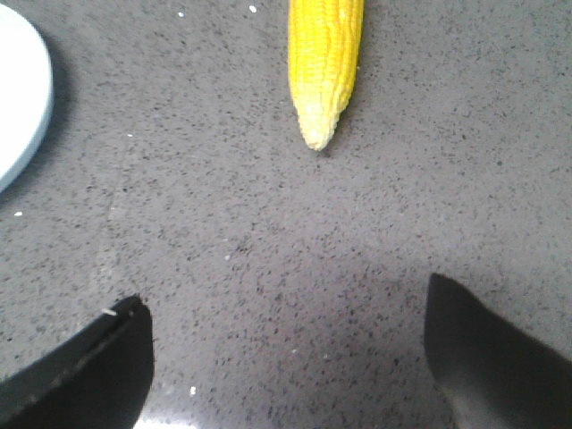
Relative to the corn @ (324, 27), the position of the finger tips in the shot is lower.
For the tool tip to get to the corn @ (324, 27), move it 2.1 centimeters to the right, 7.7 centimeters up and 18.9 centimeters forward.
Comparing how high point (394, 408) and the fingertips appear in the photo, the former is lower.
